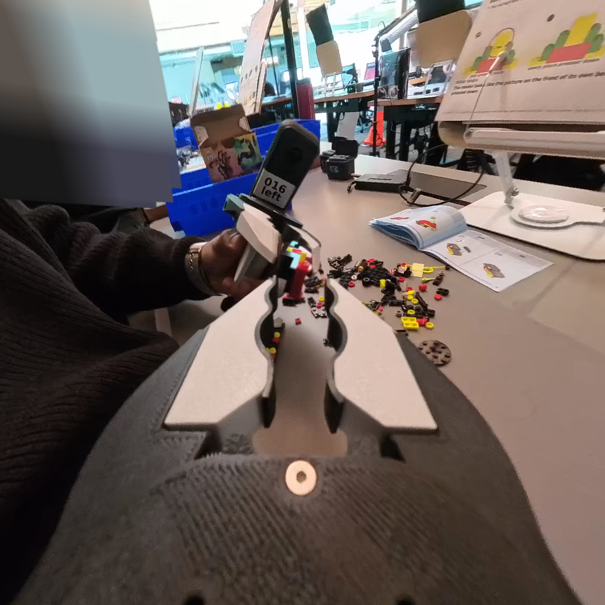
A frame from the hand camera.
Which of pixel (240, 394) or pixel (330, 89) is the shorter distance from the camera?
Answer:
Pixel (240, 394)
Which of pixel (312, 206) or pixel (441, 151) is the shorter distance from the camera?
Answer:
Pixel (312, 206)
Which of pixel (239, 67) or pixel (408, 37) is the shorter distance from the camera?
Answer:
Pixel (408, 37)
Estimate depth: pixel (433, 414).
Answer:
Roughly 0.07 m
